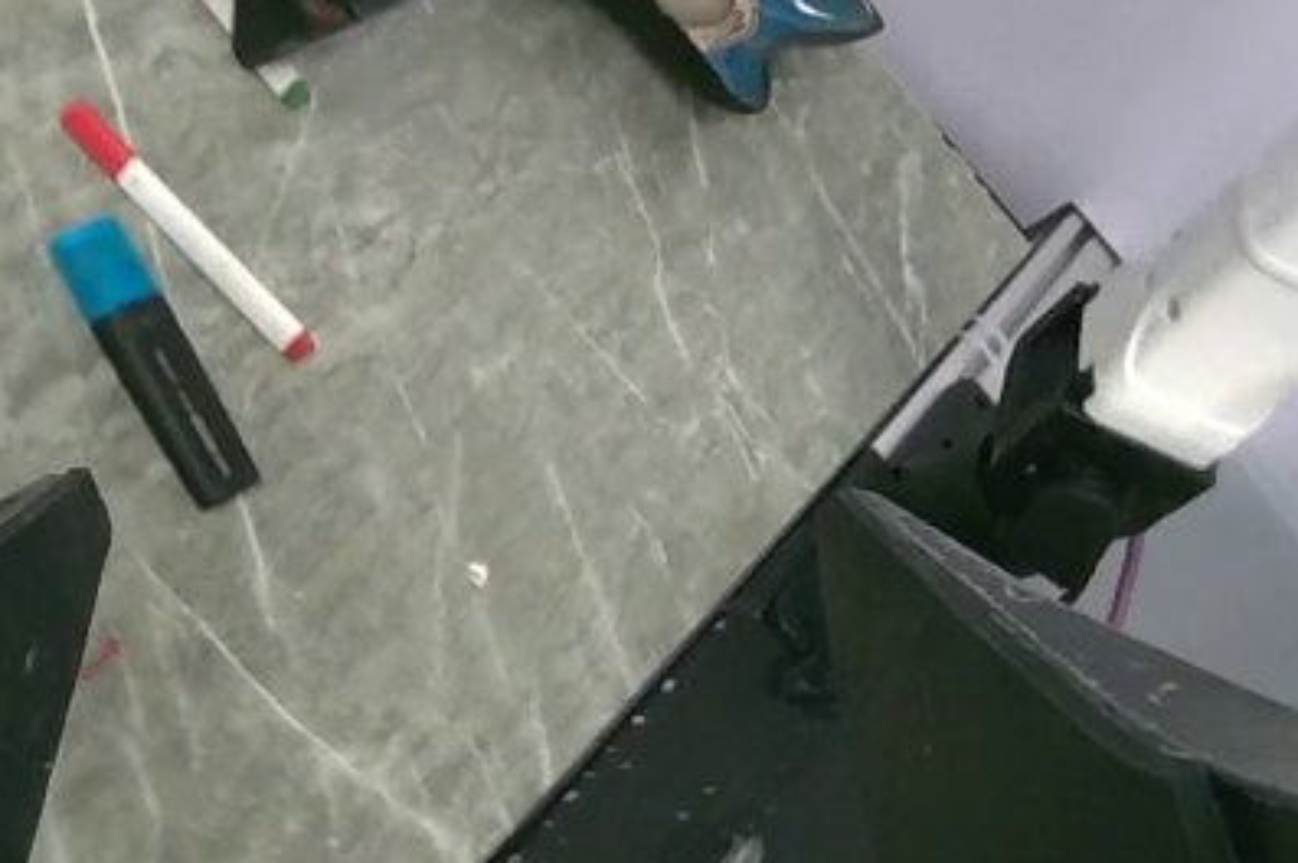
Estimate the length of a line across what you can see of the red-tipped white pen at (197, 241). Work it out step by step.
Physical span ≈ 12.3 cm
Endpoints: (68, 108), (307, 354)
Span in pixels = √((307 - 68)² + (354 - 108)²) = 343 px
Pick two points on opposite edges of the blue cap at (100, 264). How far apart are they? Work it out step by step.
Physical span ≈ 3.2 cm
Endpoints: (82, 228), (123, 310)
Span in pixels = √((123 - 82)² + (310 - 228)²) = 92 px
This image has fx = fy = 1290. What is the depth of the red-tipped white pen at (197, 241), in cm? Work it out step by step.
Depth = focal length · physical span / span in pixels = 1290 · 12.3 / 343 = 46.3 cm
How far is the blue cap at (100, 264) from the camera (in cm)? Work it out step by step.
Depth = focal length · physical span / span in pixels = 1290 · 3.2 / 92 = 44.9 cm
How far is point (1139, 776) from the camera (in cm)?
7.4
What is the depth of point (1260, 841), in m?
0.061
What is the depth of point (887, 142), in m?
0.703
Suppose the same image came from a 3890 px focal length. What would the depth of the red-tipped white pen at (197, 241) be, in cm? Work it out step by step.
Depth = focal length · physical span / span in pixels = 3890 · 12.3 / 343 = 139.5 cm
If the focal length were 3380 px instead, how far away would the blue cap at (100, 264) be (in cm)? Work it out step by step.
Depth = focal length · physical span / span in pixels = 3380 · 3.2 / 92 = 117.6 cm
